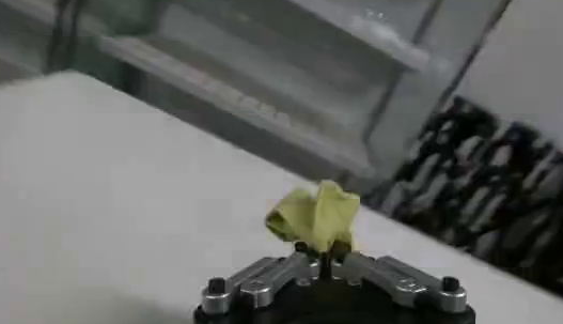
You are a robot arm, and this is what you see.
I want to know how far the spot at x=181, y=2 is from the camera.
I'd estimate 52.0 in.

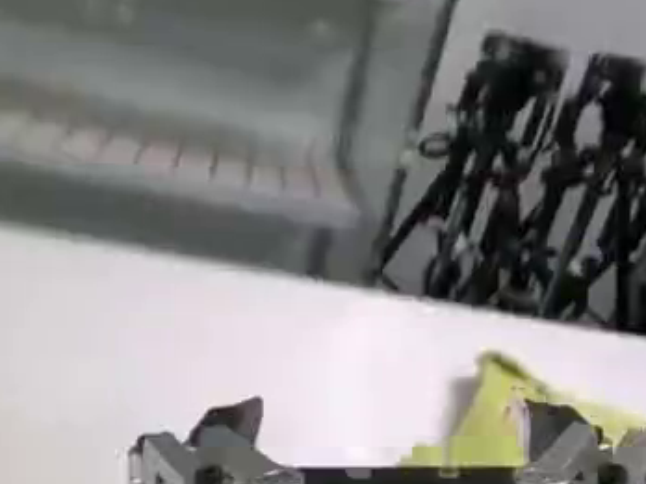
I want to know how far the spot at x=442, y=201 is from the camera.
I'd estimate 51.1 in.

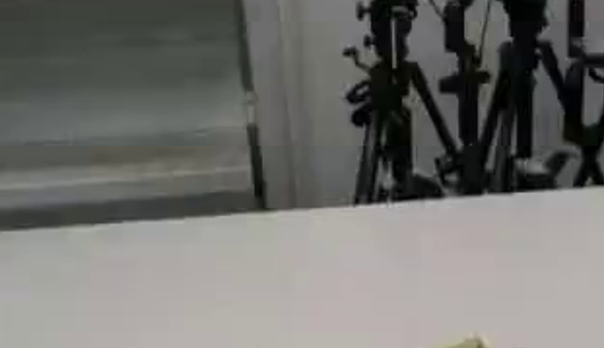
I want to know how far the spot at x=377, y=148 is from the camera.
I'd estimate 49.3 in.

